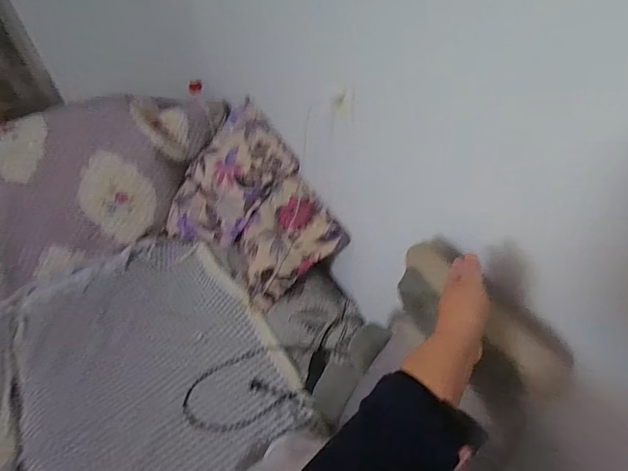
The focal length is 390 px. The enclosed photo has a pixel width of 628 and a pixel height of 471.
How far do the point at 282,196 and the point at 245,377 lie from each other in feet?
1.980

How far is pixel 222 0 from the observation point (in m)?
1.689

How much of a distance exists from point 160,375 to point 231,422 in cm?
33.3

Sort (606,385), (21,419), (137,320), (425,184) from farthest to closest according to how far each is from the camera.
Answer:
(137,320) → (21,419) → (425,184) → (606,385)

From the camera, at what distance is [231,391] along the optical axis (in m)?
1.231

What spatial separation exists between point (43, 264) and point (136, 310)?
52.2 centimetres

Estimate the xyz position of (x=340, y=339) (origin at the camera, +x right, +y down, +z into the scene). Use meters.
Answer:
(0.086, 0.346, 1.337)

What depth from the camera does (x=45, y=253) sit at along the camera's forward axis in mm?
1693

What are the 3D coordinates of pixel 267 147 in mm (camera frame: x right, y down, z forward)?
(-170, -321, 1387)

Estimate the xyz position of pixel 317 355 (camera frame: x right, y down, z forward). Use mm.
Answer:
(10, 389, 1291)

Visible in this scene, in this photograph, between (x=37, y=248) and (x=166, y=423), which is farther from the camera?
(x=37, y=248)

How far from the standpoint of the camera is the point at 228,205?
1.442 metres

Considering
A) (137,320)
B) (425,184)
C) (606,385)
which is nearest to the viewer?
(606,385)

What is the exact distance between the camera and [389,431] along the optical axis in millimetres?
387

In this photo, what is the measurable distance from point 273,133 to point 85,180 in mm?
849

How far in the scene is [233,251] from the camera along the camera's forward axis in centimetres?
149.6

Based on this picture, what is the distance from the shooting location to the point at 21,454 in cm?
123.0

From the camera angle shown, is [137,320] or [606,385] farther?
[137,320]

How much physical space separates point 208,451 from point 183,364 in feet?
0.980

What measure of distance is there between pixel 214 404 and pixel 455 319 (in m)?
1.009

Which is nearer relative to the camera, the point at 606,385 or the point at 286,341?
the point at 606,385

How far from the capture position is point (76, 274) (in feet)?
5.840

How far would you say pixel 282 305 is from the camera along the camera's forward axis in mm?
1336
